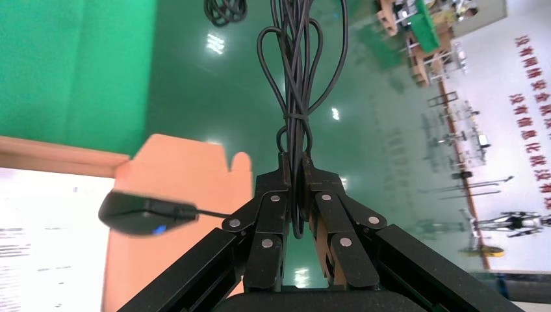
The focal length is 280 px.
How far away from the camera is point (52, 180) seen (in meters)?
0.37

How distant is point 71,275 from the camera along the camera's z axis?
14.24 inches

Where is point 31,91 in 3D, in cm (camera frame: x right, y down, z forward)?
(-33.1, -9.1, 37.8)

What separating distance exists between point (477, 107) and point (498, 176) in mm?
1010

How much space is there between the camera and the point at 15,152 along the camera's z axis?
1.105 feet

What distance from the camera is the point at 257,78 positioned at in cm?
76.4

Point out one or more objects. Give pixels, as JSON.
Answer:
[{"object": "mouse", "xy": [143, 213]}]

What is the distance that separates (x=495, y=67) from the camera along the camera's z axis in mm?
3940

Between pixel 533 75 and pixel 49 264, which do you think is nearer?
pixel 49 264

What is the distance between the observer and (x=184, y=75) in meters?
0.58

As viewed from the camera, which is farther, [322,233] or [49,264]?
[49,264]

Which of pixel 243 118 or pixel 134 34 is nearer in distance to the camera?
pixel 134 34

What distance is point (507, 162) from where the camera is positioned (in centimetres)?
383.7

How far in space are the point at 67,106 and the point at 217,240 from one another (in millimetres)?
435

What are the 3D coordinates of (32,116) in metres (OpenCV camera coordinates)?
(-0.326, -0.057, 0.372)

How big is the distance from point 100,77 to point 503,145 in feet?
15.80

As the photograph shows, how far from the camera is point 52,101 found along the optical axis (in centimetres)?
39.4

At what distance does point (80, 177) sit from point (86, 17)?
26.3 cm
